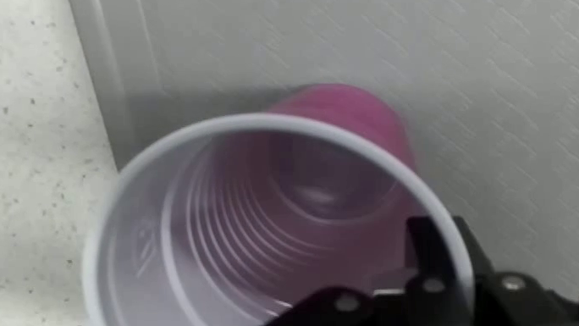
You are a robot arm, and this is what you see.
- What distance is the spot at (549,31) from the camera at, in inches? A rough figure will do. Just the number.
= 9
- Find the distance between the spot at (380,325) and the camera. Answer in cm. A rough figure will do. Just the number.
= 12
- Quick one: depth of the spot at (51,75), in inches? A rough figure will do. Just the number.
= 10
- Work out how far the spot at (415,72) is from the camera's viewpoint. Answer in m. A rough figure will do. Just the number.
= 0.23
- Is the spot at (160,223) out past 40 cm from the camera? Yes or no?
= No
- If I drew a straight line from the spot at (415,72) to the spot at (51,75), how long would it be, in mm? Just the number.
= 147
